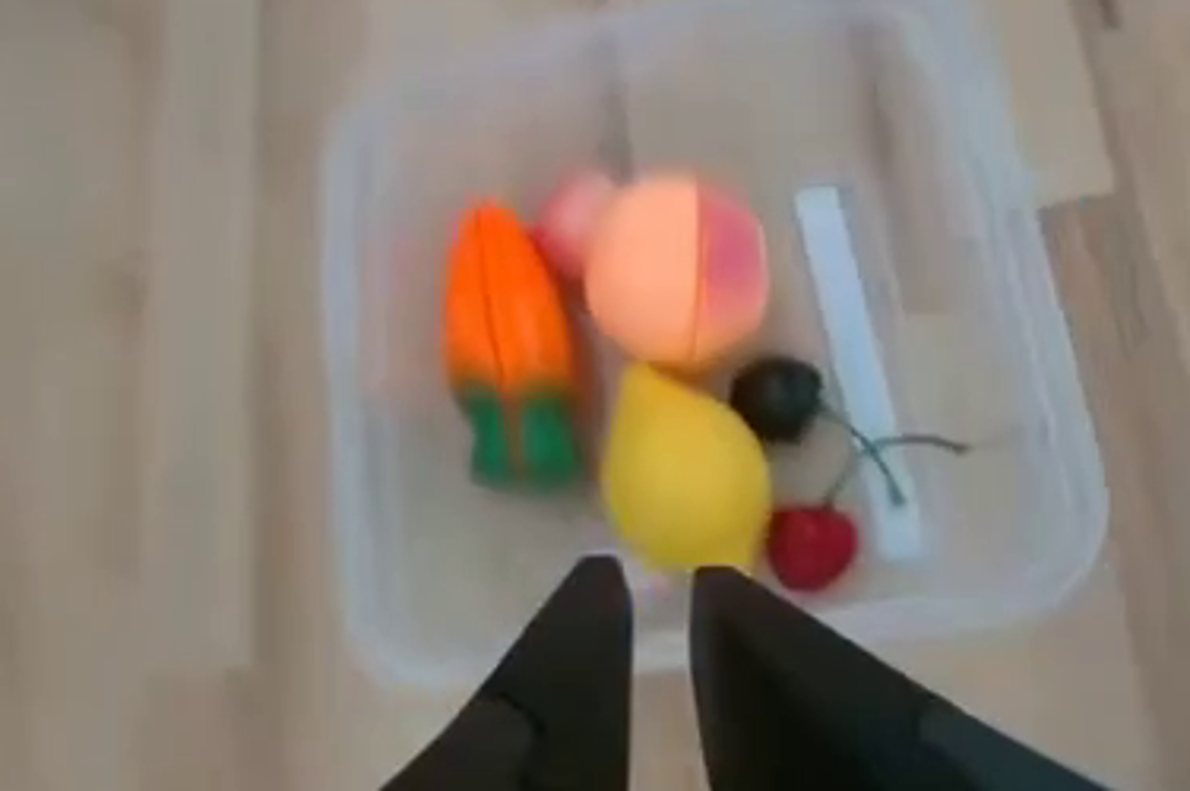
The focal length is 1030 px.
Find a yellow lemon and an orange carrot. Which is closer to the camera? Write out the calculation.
Yellow lemon: pixel (682, 473), depth ≈ 25.5 cm
Orange carrot: pixel (507, 330), depth ≈ 28.8 cm
Comparison: 25.5 < 28.8
Closer: yellow lemon
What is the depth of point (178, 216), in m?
0.383
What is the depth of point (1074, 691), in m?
0.256
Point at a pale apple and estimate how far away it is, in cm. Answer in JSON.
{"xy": [675, 270], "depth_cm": 26.6}
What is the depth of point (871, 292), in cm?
29.7
